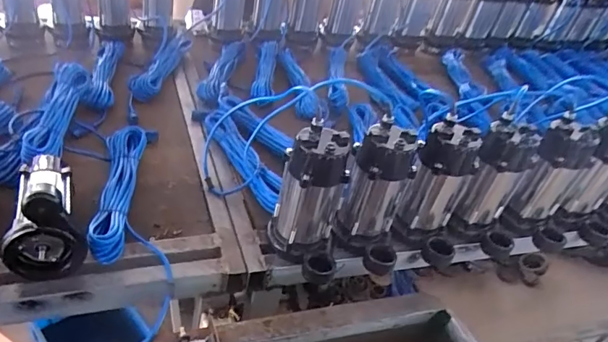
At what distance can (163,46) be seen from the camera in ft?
3.975

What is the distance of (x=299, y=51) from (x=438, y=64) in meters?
0.541

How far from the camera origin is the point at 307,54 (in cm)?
147.3

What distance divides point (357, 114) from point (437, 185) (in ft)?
1.352

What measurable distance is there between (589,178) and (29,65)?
1.374 metres

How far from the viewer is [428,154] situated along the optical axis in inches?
32.70

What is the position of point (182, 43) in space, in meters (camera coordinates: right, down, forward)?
(-0.330, -0.342, 1.245)

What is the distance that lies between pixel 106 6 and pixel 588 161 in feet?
3.832

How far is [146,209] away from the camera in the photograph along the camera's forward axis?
83.4cm

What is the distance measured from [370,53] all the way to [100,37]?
2.608 feet

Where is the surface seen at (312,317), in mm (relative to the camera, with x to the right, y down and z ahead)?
(13, 243, 757)

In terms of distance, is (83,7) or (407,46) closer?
(83,7)

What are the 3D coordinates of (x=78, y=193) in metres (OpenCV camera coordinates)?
(-0.448, 0.045, 0.873)

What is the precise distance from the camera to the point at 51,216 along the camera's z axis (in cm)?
62.6

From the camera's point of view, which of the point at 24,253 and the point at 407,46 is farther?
the point at 407,46

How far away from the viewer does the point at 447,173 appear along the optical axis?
0.841m

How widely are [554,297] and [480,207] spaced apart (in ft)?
3.951

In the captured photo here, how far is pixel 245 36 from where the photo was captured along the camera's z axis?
4.903 ft

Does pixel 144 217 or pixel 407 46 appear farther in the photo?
pixel 407 46

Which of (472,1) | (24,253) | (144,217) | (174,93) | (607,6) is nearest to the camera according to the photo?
(24,253)

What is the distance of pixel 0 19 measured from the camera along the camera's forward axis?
1.209 meters

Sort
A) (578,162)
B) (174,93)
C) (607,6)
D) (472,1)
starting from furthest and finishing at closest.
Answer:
(607,6)
(472,1)
(174,93)
(578,162)

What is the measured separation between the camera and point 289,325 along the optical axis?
0.725m
